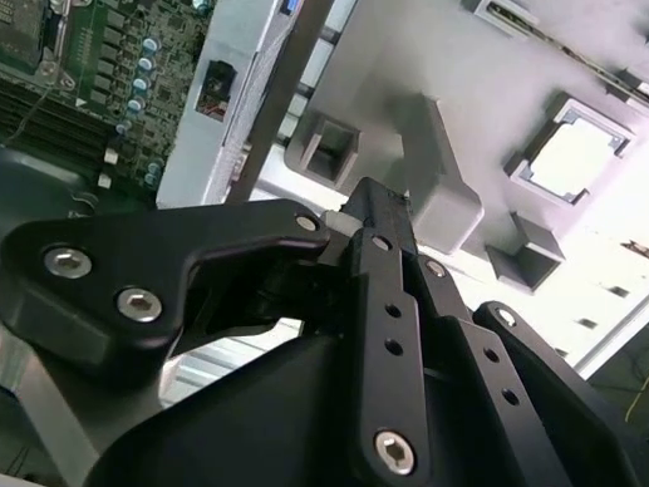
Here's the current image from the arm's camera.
[INFO] pixel (122, 447) camera depth: 0.058 metres
[INFO] which farther pixel (485, 284) vs pixel (408, 413): pixel (485, 284)
[INFO] distance from camera to pixel (284, 401): 0.073 metres
[INFO] pixel (534, 397) depth (from camera): 0.101 metres
[INFO] pixel (359, 227) camera range: 0.127 metres
[INFO] pixel (408, 413) → pixel (284, 401) length: 0.018 metres
